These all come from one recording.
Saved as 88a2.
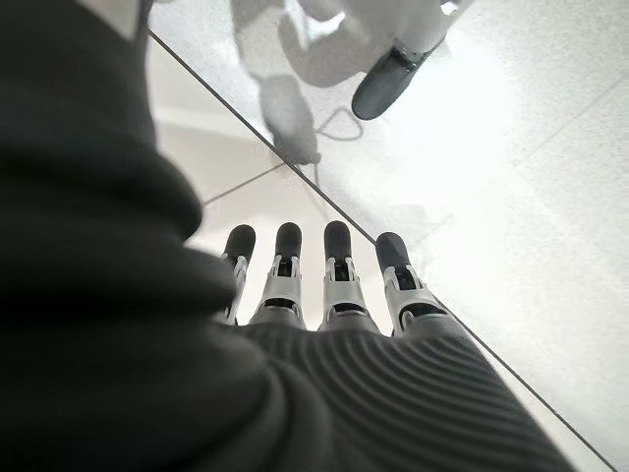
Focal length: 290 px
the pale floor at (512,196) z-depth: 20.3 in
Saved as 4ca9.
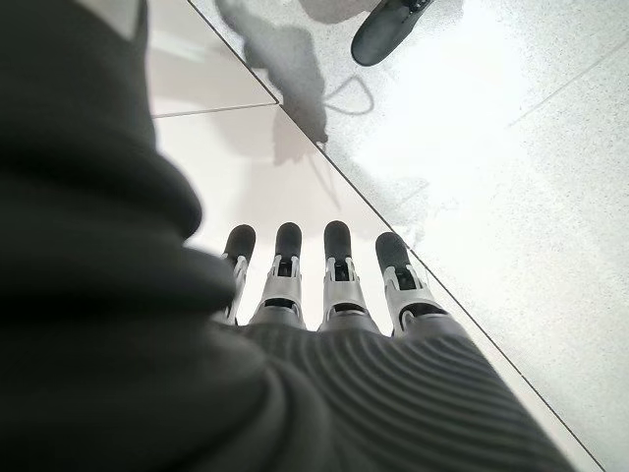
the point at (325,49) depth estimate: 21.1 in
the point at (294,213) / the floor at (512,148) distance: 16.6 in
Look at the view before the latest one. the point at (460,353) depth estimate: 2.7 in
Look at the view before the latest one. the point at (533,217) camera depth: 20.3 in
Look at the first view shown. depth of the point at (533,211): 20.2 in
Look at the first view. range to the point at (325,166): 23.2 in
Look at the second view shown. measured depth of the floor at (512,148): 19.7 in
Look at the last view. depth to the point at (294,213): 13.7 in
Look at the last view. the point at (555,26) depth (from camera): 16.4 in
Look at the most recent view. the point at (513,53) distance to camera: 17.6 in
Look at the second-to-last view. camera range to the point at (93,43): 2.7 in
